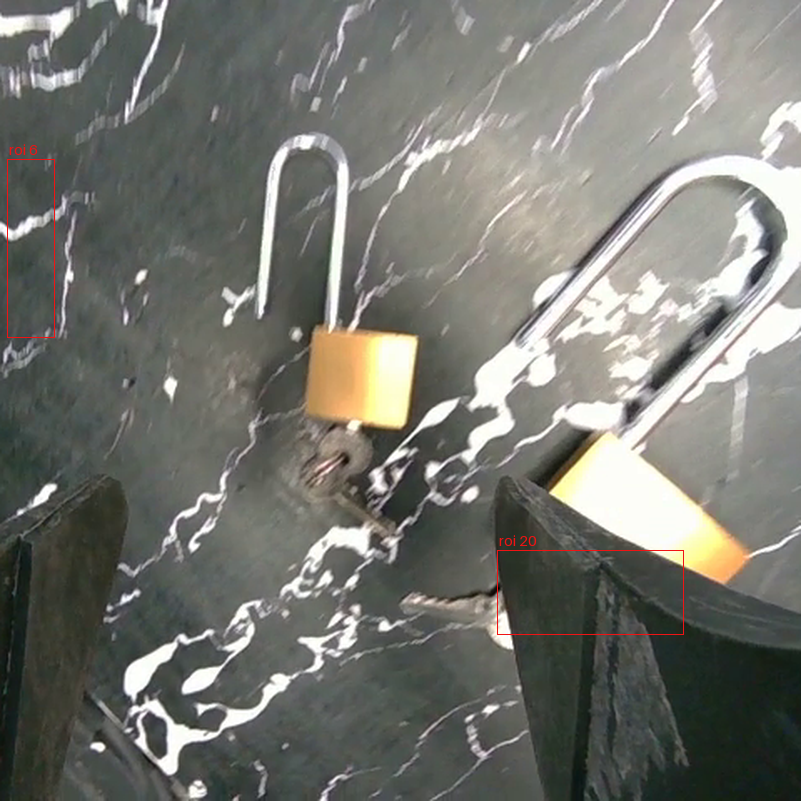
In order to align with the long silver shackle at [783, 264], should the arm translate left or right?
Should be right.
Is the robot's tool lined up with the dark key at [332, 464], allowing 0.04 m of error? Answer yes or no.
no
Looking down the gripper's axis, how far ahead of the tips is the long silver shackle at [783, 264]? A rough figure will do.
0.08 m or so.
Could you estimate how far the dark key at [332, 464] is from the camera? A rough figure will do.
0.23 m from the camera.
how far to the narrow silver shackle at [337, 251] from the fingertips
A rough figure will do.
The fingertips are 0.09 m from the narrow silver shackle at [337, 251].
